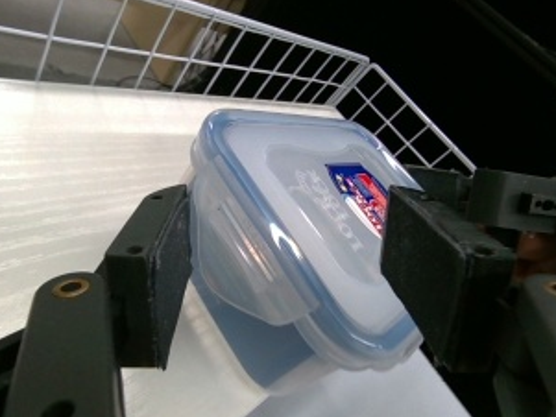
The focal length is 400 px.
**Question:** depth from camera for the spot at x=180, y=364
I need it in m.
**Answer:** About 0.125 m

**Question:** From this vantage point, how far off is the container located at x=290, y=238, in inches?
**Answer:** About 4.6 in

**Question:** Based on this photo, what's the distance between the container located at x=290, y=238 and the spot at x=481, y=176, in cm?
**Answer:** About 10.8 cm

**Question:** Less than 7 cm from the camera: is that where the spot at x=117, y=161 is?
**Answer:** Nope

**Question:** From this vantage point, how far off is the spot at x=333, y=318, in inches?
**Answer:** About 4.3 in

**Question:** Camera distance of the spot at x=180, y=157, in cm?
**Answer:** About 19.2 cm

